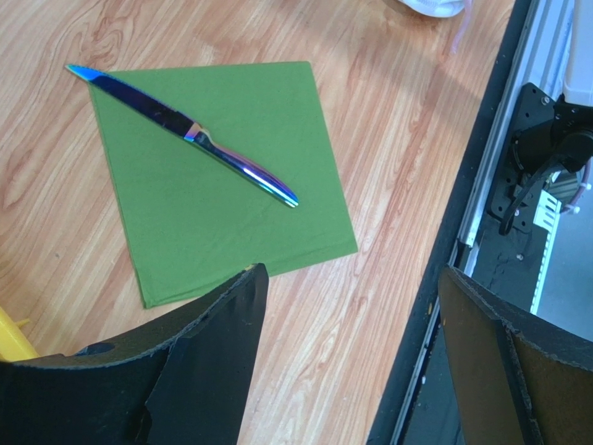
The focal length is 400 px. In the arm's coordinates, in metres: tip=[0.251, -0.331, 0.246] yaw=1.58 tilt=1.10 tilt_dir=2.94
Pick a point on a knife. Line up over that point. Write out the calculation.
Knife: pixel (136, 99)
Spot straight below the gripper: (254, 289)
Gap right in the image ~ -0.110 m
Gap up in the image ~ 0.157 m
Image right, in the arm's axes = (cos(yaw), sin(yaw)) = (cos(1.58), sin(1.58)) = (-0.009, 1.000)
Image up, in the arm's axes = (-sin(yaw), cos(yaw)) = (-1.000, -0.009)
Move = gap right * image right + gap up * image up = -0.110 * (-0.009, 1.000) + 0.157 * (-1.000, -0.009) = (-0.156, -0.111) m
Goal = tip + move = (0.251, -0.331) + (-0.156, -0.111) = (0.095, -0.442) m
Length of the move = sqrt((-0.156)**2 + (-0.111)**2) = 0.191 m
Lined up before moving (within 0.02 m)? 0.191 >= 0.02, so no
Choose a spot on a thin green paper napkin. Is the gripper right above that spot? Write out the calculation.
Thin green paper napkin: pixel (207, 224)
Spot straight below the gripper: (254, 289)
Gap right in the image ~ -0.044 m
Gap up in the image ~ 0.055 m
Image right, in the arm's axes = (cos(yaw), sin(yaw)) = (cos(1.58), sin(1.58)) = (-0.009, 1.000)
Image up, in the arm's axes = (-sin(yaw), cos(yaw)) = (-1.000, -0.009)
Move = gap right * image right + gap up * image up = -0.044 * (-0.009, 1.000) + 0.055 * (-1.000, -0.009) = (-0.055, -0.044) m
Goal = tip + move = (0.251, -0.331) + (-0.055, -0.044) = (0.196, -0.375) m
Length of the move = sqrt((-0.055)**2 + (-0.044)**2) = 0.070 m
Lined up (within 0.02 m)? 0.070 >= 0.02, so no
